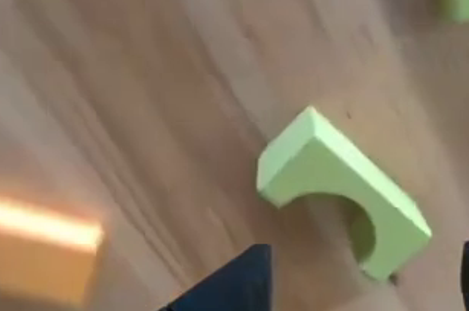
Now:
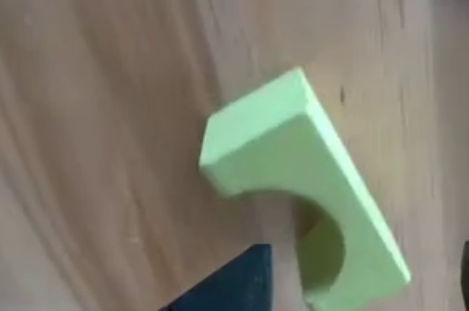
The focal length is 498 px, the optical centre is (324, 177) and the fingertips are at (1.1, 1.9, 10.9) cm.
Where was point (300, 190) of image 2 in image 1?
[330, 190]
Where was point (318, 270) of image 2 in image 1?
[363, 244]
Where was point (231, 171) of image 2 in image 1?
[278, 190]
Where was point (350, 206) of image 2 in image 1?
[369, 194]
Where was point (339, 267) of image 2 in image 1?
[374, 240]
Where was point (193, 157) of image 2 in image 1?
[253, 187]
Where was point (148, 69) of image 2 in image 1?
[209, 135]
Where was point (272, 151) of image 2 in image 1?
[301, 169]
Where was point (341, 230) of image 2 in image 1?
[368, 213]
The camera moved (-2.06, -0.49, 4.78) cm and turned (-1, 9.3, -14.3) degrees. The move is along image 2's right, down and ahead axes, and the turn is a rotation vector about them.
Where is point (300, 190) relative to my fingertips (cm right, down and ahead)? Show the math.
Same point in image 1: (330, 190)
Lens distortion: small
Without the rotation = (330, 190) rotated by (1, -9.3, 14.3) degrees = (247, 172)
Parallax in x = 247 − 300 = -53 px
Pixels from centre = 247 − 324 = -77 px
Depth = (focal length × move right − pixels from centre × move ahead) ÷ parallax = (498 × (-2.06) − (-77) × 4.78) ÷ (-53) = (-1025.88 − (-368.06)) ÷ (-53) = -657.82 ÷ (-53) = 12.4 cm
Right of the camera = (x − centre x) × depth ÷ focal length = (300 − 324) × 12.4 ÷ 498 = -0.6 cm
Down from the camera = (y − centre y) × depth ÷ focal length = (190 − 177) × 12.4 ÷ 498 = 0.3 cm
From the fingertips = (right, down, depth) − fingertips = (-0.6, 0.3, 12.4) − (1.1, 1.9, 10.9) = (-1.7, -1.6, 1.5) cm
Would the fingertips close on that exact spot? no
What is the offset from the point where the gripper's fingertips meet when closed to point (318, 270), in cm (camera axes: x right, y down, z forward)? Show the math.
Same point in image 1: (363, 244)
Lens distortion: small
Without the rotation = (363, 244) rotated by (1, -9.3, 14.3) degrees = (266, 233)
Parallax in x = 266 − 318 = -52 px
Pixels from centre = 266 − 324 = -58 px
Depth = (focal length × move right − pixels from centre × move ahead) ÷ parallax = (498 × (-2.06) − (-58) × 4.78) ÷ (-52) = (-1025.88 − (-277.24)) ÷ (-52) = -748.64 ÷ (-52) = 14.4 cm
Right of the camera = (x − centre x) × depth ÷ focal length = (318 − 324) × 14.4 ÷ 498 = -0.2 cm
Down from the camera = (y − centre y) × depth ÷ focal length = (270 − 177) × 14.4 ÷ 498 = 2.7 cm
From the fingertips = (right, down, depth) − fingertips = (-0.2, 2.7, 14.4) − (1.1, 1.9, 10.9) = (-1.3, 0.8, 3.5) cm
Would the fingertips close on that exact spot? no
